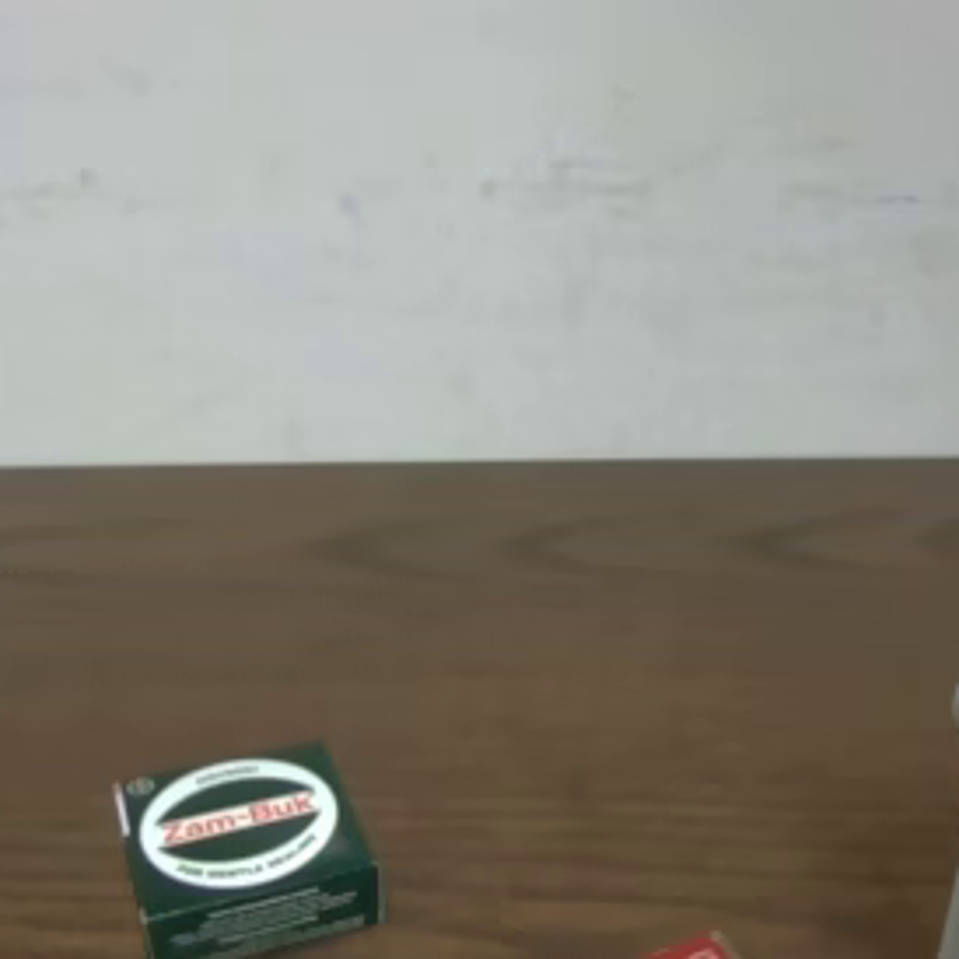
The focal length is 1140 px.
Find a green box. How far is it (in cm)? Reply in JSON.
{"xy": [253, 862], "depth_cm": 31.3}
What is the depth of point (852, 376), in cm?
60.9
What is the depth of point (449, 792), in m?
0.380
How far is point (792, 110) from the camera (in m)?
0.539
